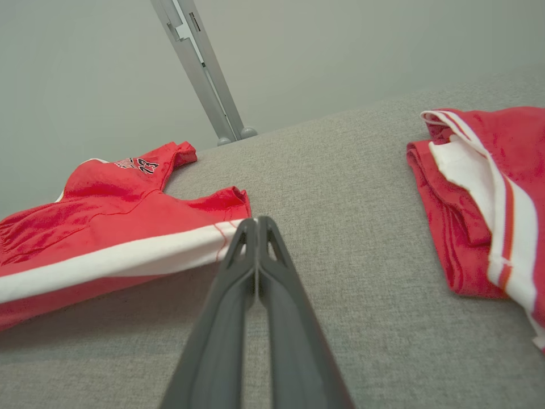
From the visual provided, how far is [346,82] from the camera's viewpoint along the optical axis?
611mm

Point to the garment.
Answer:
[111, 227]

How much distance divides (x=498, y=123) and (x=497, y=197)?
0.259ft

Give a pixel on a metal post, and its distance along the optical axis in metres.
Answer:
[202, 69], 0.603 metres

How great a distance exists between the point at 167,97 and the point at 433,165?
61.2 centimetres

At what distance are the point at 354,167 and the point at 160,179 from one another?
0.685 ft

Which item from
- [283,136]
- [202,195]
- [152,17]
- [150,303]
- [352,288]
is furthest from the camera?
[152,17]

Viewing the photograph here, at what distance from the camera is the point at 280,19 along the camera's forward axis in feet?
1.764

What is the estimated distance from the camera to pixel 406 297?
0.149 m

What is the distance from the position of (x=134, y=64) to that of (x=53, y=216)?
1.495ft

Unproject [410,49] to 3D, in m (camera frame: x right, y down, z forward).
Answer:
(0.269, -0.304, 0.562)

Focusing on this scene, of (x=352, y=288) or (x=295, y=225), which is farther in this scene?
(x=295, y=225)

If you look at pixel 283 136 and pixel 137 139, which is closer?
pixel 283 136

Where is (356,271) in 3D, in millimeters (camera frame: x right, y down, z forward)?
(48, 39, 167)

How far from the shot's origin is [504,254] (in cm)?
13.2

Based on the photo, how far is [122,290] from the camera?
0.679ft

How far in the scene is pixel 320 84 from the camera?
0.618 m

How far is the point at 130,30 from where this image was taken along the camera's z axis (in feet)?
1.788

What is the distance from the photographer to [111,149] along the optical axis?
0.730 metres
